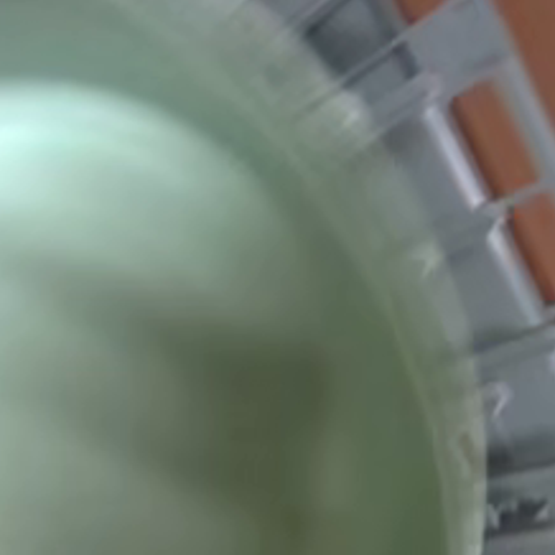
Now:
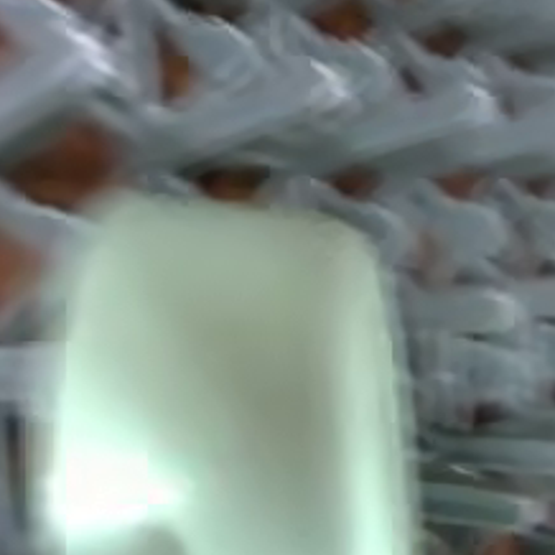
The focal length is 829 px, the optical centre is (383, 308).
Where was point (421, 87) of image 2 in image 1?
hidden
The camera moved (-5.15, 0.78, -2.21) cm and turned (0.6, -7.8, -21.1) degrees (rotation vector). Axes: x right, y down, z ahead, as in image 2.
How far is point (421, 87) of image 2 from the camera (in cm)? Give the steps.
In image 1: hidden, so can't triangulate
Estimated depth ≈ 31.0 cm
